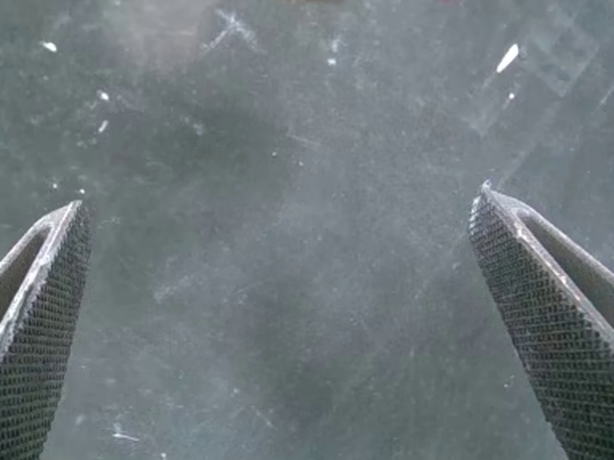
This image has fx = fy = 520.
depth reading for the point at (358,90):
11.5 in
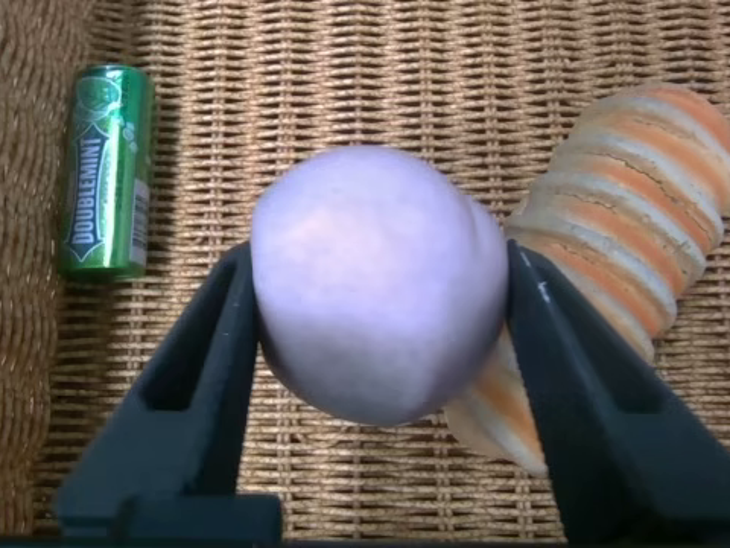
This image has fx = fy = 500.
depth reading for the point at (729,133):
7.1 in
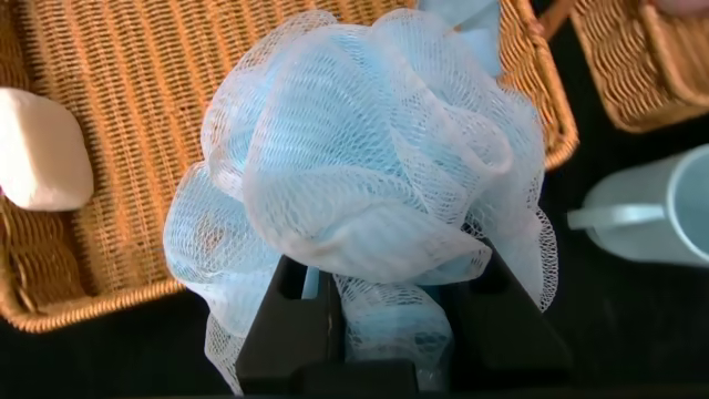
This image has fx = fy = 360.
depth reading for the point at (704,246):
9.7 in
